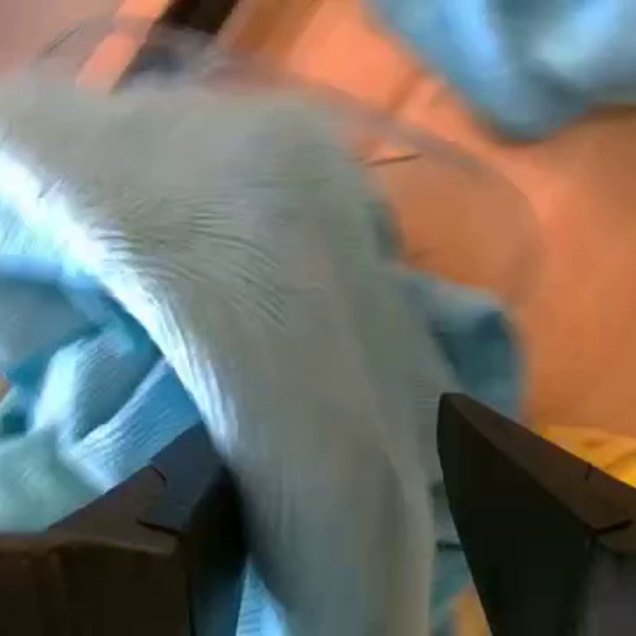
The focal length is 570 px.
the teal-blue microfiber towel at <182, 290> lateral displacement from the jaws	left: 2.9 cm
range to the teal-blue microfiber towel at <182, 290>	9.0 cm
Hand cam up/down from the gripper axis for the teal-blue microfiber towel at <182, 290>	up
